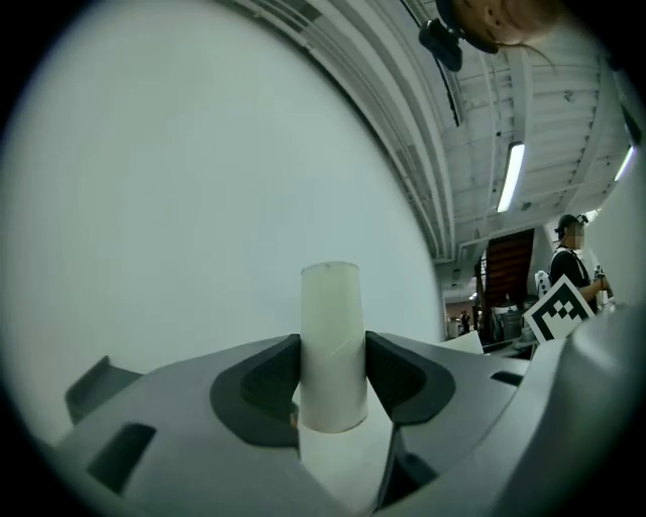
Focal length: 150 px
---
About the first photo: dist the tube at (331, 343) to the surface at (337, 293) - 4 centimeters
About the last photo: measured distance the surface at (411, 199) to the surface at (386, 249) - 152 centimeters
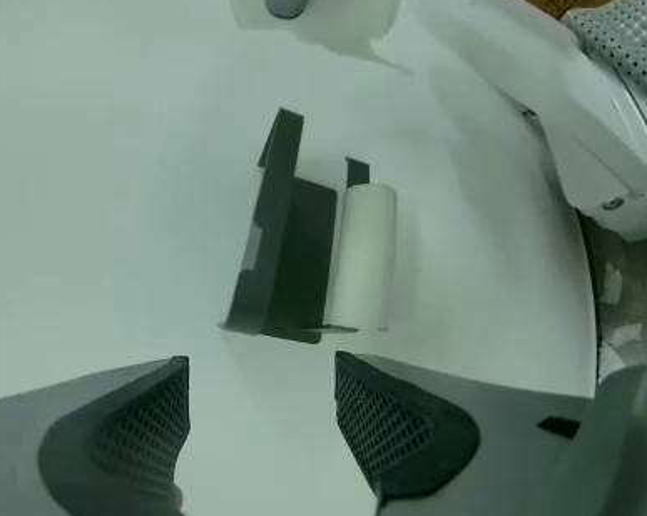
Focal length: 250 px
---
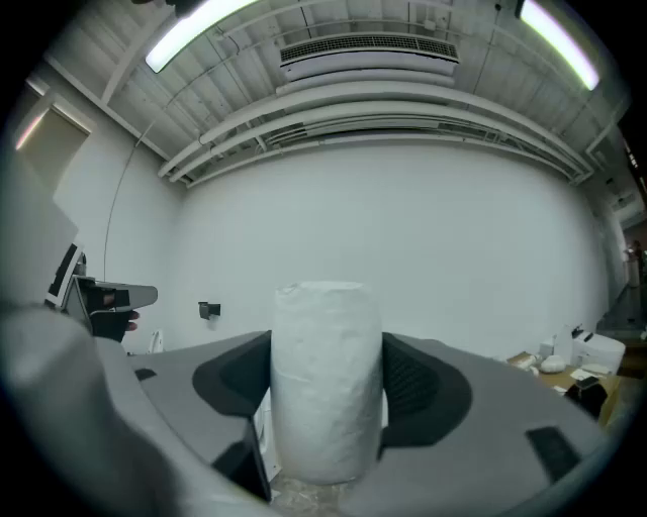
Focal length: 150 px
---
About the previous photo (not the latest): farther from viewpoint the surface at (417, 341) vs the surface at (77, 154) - the surface at (417, 341)
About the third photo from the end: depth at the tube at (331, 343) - 10 centimeters
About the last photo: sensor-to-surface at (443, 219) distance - 87 centimeters
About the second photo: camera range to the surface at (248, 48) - 27 centimeters
